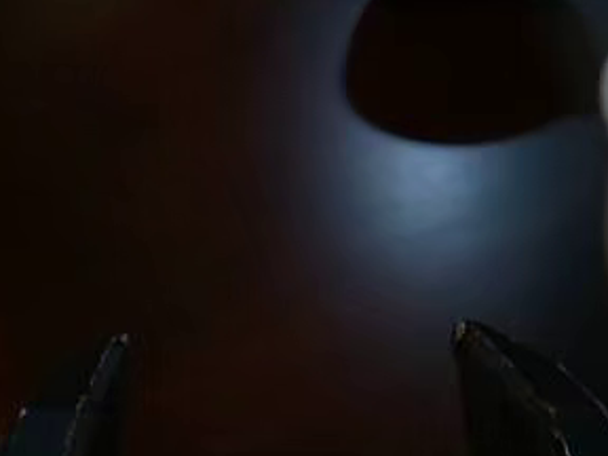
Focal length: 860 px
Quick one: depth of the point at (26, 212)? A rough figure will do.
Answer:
around 31 centimeters
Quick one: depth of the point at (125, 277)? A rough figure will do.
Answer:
around 28 centimeters
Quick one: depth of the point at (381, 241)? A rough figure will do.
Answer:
around 27 centimeters
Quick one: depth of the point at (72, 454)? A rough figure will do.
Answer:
around 8 centimeters
